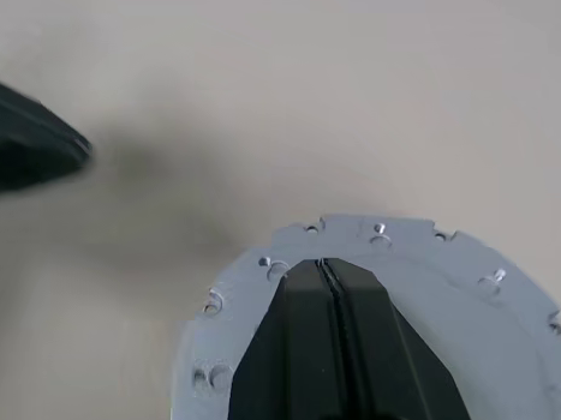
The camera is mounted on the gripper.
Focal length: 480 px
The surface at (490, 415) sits 3 inches from the camera.
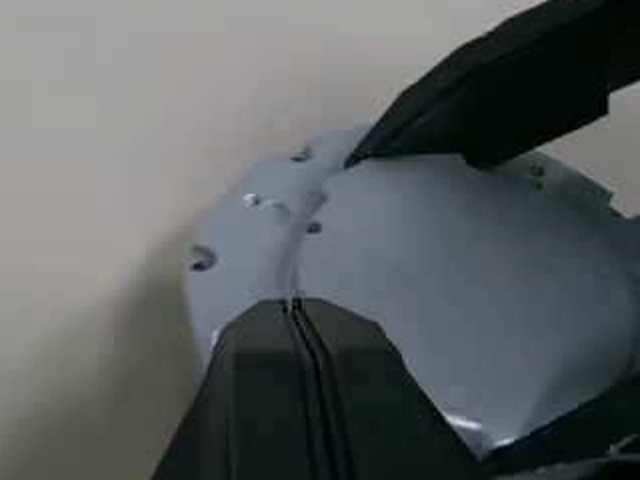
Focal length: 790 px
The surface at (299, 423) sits 3 inches from the camera.
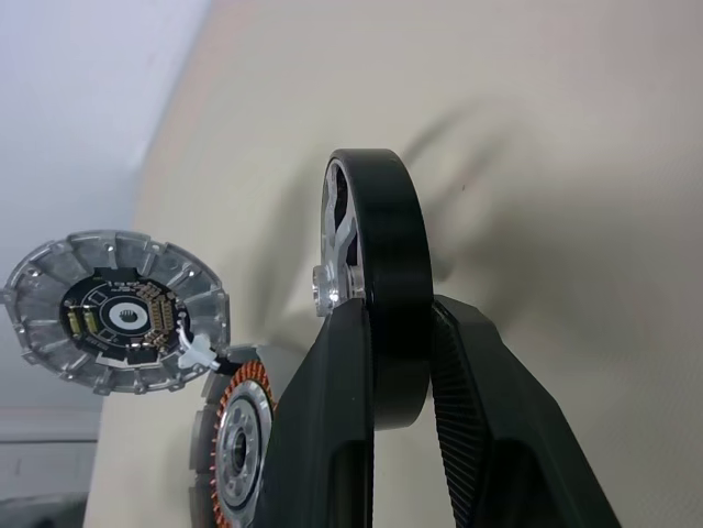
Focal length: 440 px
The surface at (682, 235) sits 4 inches from the camera.
